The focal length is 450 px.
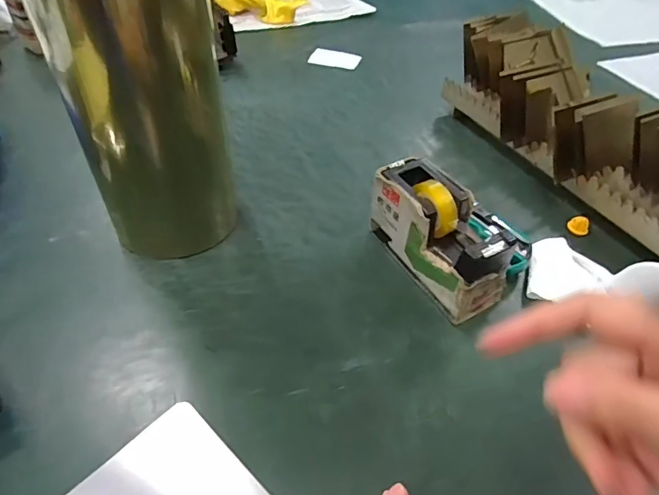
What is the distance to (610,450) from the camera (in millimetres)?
186

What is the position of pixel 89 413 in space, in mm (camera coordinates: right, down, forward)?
(-171, 118, 324)

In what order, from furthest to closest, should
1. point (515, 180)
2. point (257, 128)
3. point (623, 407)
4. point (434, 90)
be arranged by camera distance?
point (434, 90)
point (257, 128)
point (515, 180)
point (623, 407)

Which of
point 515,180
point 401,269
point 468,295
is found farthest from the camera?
point 515,180

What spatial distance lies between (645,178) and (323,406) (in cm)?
39.5

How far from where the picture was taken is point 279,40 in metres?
0.76

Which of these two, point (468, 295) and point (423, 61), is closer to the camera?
point (468, 295)

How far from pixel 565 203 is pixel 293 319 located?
34.3 cm

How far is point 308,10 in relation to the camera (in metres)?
0.86

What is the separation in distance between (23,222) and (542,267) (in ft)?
1.70

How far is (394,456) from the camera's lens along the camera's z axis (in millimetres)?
320

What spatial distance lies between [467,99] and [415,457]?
457 mm

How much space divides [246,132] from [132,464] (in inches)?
77.95

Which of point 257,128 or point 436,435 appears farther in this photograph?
point 257,128

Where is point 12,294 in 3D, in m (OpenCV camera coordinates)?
(-0.274, 0.041, 0.391)

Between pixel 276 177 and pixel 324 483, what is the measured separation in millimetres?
333

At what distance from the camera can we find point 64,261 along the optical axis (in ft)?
1.40

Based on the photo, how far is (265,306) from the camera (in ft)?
1.31

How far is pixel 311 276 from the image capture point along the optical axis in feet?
1.39

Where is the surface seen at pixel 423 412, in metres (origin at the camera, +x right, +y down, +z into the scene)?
(0.070, 0.123, 0.340)

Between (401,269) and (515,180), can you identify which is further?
(515,180)

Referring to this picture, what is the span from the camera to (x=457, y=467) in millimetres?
319

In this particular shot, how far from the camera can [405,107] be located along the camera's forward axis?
640 millimetres
